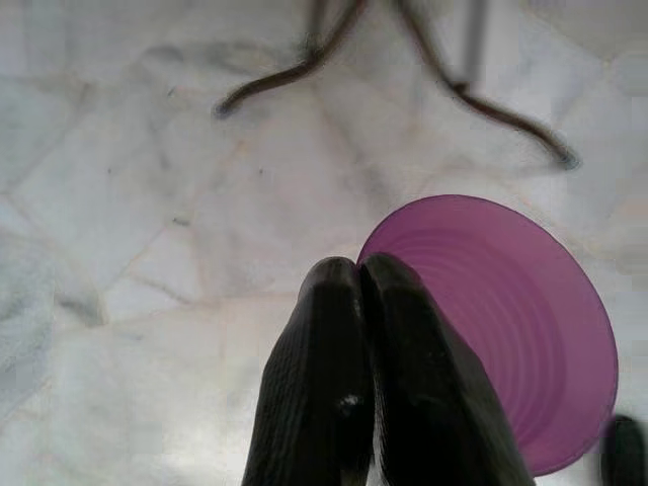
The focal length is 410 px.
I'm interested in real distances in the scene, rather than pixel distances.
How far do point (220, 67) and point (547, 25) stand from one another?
660 millimetres

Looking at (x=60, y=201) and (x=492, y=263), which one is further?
(x=60, y=201)

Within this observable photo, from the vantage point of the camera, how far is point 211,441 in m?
0.674

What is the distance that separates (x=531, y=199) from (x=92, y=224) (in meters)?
0.818

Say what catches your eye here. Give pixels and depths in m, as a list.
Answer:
- purple plastic cup (506, 325): 0.140 m

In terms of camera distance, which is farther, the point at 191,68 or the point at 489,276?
the point at 191,68

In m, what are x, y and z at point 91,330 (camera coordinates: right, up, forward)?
(-0.422, -0.157, 0.741)

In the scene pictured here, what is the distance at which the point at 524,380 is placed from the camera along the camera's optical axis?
0.133m

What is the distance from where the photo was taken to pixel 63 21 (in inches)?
34.99

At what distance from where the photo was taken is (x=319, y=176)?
776 mm

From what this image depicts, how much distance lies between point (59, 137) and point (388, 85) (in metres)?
0.679

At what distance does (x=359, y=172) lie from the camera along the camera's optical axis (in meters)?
0.773

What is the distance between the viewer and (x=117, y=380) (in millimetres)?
714

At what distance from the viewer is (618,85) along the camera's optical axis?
2.578 ft

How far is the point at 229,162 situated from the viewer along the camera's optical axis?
2.617 ft

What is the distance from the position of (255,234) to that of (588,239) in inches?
22.49

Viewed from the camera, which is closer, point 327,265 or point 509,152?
point 327,265

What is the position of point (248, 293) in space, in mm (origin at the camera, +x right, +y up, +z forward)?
(-135, -87, 719)
